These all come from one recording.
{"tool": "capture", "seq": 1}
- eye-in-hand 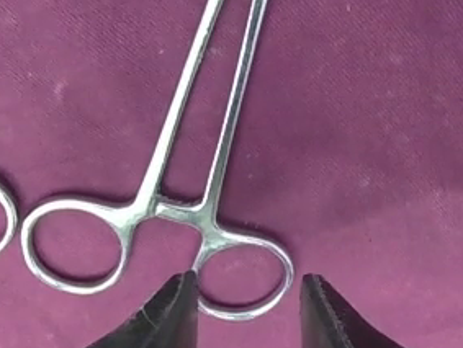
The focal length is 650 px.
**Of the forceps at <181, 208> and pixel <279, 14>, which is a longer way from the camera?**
the forceps at <181, 208>

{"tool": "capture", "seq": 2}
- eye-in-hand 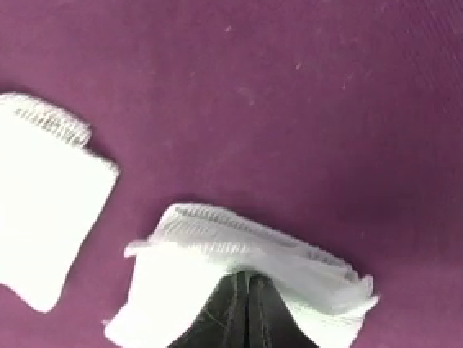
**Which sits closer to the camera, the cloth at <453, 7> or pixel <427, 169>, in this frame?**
the cloth at <453, 7>

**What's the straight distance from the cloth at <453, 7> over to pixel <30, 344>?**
18.6 cm

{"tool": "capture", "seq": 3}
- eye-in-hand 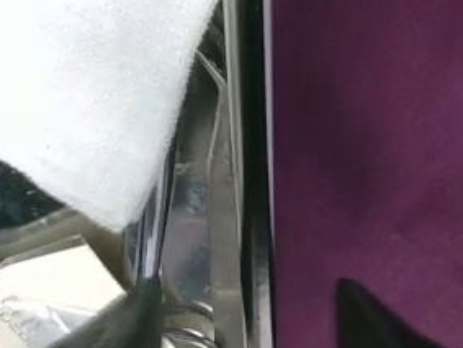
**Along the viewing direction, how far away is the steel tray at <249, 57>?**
9.6 cm

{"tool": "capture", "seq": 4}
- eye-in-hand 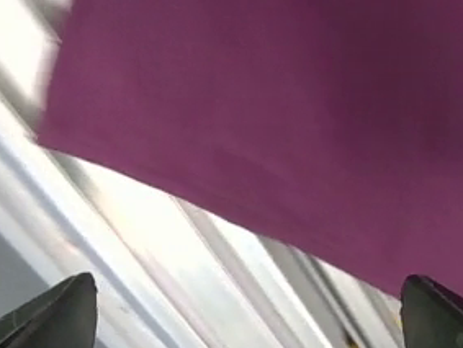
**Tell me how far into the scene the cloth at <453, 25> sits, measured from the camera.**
15.3 cm

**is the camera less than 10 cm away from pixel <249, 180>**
no

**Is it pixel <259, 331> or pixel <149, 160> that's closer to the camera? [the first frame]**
pixel <149, 160>

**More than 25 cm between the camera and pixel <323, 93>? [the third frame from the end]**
no

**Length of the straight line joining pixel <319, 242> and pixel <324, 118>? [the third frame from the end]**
3.7 cm

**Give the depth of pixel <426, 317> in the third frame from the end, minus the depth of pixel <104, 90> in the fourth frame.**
-3.6 cm

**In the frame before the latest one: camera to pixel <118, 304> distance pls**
12.2 cm

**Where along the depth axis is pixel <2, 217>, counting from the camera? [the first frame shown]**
15.8 cm

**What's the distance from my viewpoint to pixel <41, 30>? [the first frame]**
13.1 cm

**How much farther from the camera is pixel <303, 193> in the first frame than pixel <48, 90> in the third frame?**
2.1 cm

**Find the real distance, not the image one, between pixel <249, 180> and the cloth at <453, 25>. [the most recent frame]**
7.3 cm

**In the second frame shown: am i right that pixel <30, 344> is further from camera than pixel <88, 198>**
yes

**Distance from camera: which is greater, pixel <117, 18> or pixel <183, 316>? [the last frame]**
pixel <183, 316>

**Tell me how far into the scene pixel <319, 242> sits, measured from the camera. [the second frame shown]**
13.9 cm

